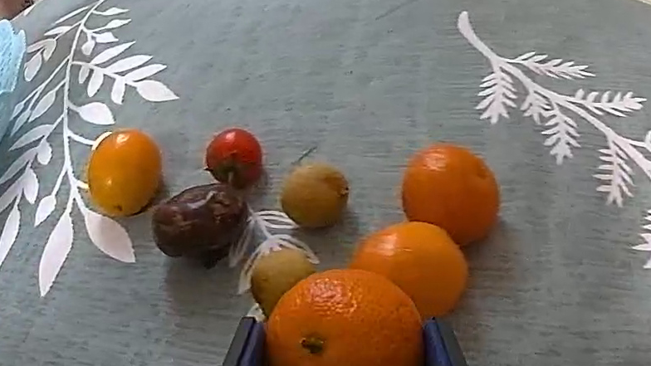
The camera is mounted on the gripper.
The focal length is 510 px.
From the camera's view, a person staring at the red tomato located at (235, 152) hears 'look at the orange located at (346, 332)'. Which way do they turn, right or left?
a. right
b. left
a
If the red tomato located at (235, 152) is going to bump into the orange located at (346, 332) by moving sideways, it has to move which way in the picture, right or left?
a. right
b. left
a
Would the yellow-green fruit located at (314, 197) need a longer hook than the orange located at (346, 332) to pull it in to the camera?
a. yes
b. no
a
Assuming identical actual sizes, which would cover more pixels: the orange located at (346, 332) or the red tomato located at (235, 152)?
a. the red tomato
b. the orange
b
